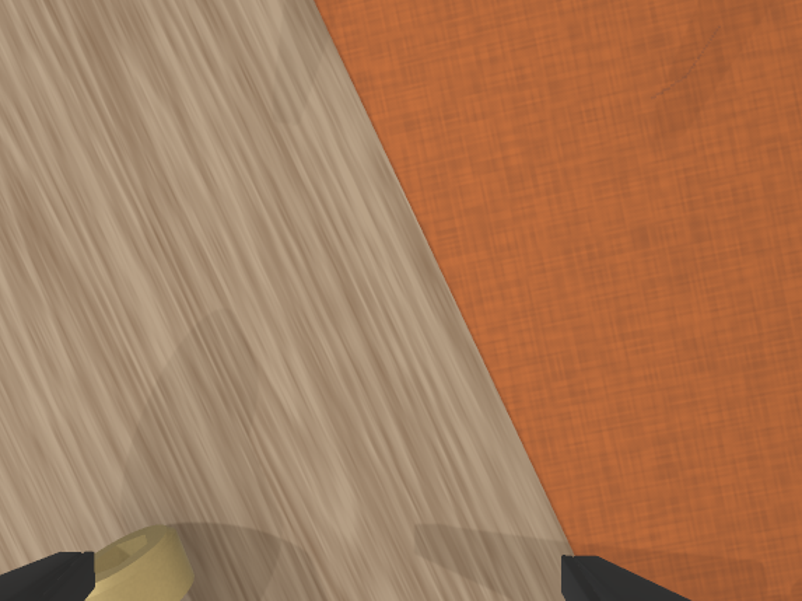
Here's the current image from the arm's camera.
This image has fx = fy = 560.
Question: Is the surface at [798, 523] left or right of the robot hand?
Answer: right

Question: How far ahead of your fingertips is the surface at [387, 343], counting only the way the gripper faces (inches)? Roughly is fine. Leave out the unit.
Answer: 2

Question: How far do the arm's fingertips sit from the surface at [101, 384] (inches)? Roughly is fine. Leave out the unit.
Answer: 3

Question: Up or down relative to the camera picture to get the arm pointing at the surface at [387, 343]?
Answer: up

